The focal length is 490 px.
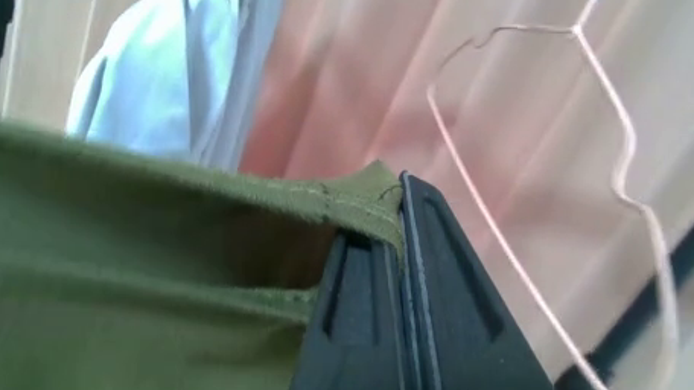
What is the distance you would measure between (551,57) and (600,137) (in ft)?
0.40

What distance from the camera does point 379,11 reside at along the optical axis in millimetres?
653

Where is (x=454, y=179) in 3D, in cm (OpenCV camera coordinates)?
(15.2, -2.2, 69.9)

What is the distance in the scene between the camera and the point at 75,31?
74.9 centimetres

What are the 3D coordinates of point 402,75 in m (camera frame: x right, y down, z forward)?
(0.076, -0.160, 0.671)

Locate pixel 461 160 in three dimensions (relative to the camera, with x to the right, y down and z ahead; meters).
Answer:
(0.159, -0.047, 0.683)

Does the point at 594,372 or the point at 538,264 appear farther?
the point at 538,264

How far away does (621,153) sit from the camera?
0.63 meters

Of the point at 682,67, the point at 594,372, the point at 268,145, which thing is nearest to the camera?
the point at 594,372

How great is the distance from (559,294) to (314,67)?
476mm

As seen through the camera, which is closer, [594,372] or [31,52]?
[594,372]

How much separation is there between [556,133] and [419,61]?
201 mm

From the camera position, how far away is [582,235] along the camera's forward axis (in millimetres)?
664

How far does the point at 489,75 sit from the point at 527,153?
0.11 meters

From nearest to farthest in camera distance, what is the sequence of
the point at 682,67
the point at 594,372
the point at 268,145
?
the point at 594,372 → the point at 682,67 → the point at 268,145

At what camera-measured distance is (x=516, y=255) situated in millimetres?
701

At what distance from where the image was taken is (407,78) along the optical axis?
673 mm

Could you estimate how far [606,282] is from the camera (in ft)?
2.24

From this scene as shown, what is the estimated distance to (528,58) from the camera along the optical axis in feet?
2.04

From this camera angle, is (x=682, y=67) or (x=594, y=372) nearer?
(x=594, y=372)

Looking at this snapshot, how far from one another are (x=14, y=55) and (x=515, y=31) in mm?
830

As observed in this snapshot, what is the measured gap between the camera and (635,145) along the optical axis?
61.9 cm

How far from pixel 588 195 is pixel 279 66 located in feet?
1.53
